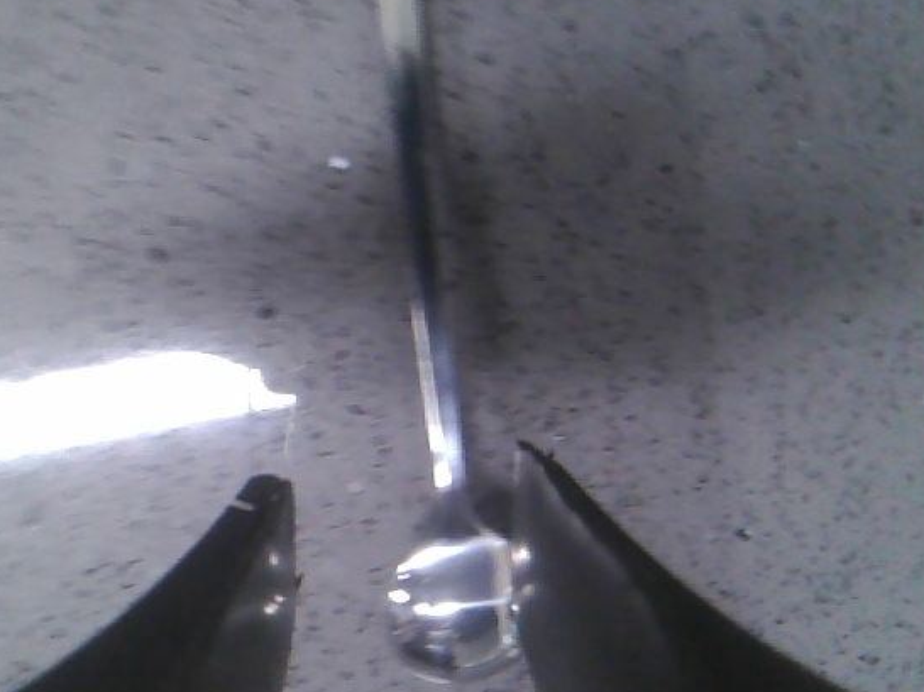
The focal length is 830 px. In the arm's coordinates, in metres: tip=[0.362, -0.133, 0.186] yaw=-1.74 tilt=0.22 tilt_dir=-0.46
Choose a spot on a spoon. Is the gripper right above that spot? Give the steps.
Spoon: at (449, 599)
Spot straight below the gripper: (388, 398)
Error right in the image ≈ 0.013 m
Error up in the image ≈ -0.051 m
Image right, in the arm's axes = (cos(yaw), sin(yaw)) = (cos(-1.74), sin(-1.74)) = (-0.168, -0.986)
Image up, in the arm's axes = (-sin(yaw), cos(yaw)) = (0.986, -0.168)
Move = error right · image right + error up · image up = 0.013 · (-0.168, -0.986) + (-0.051) · (0.986, -0.168) = (-0.052, -0.004) m
Goal = tip + move = (0.362, -0.133) + (-0.052, -0.004) = (0.310, -0.137) m
Length of the move = √((-0.052)² + (-0.004)²) = 0.052 m
Lined up (within 0.02 m)? 0.052 ≥ 0.02, so no
